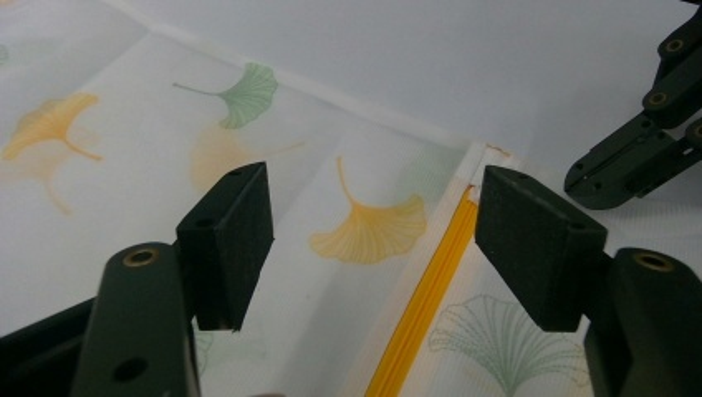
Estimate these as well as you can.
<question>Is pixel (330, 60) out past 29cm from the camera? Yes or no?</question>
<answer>No.</answer>
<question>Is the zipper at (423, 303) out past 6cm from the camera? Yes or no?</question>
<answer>Yes.</answer>
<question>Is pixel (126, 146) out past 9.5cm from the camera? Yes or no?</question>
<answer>Yes.</answer>
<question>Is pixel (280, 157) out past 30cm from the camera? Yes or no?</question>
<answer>No.</answer>
